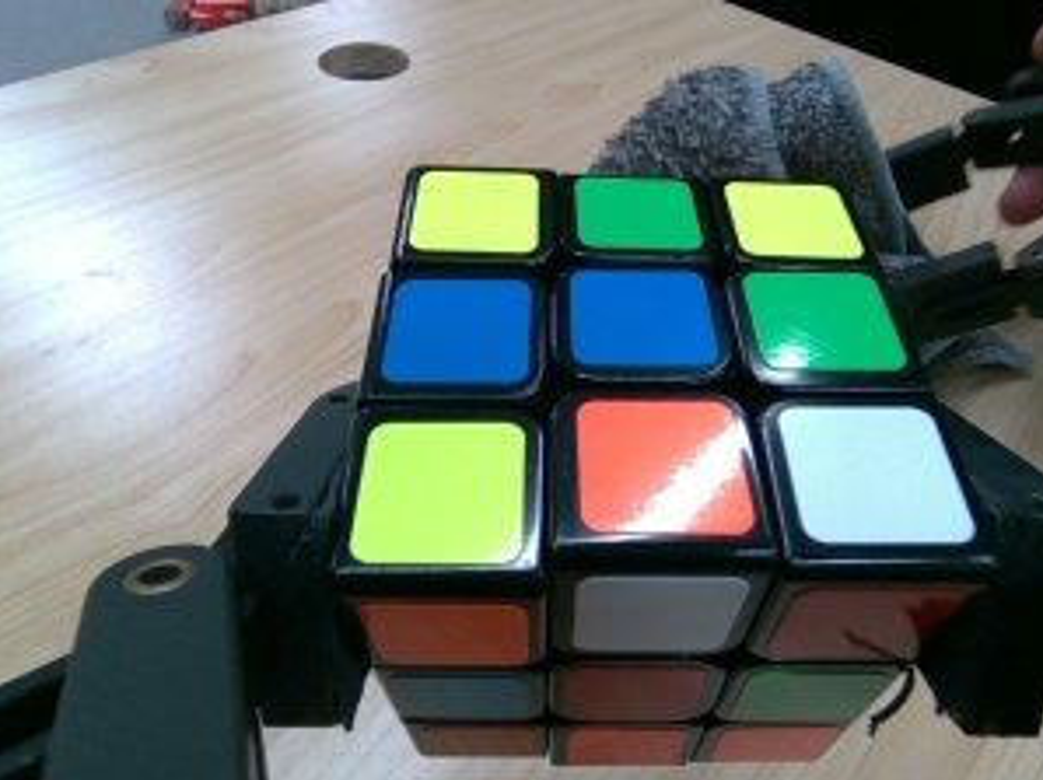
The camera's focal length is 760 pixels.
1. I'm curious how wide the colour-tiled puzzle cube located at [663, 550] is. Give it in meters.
Just about 0.059 m.
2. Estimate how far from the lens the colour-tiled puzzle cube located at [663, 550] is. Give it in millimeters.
Approximately 68 mm.
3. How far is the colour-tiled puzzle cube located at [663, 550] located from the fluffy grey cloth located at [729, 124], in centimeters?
Somewhere around 17.8 cm.
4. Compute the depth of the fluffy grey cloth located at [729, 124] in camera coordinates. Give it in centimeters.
That's 21.3 cm.
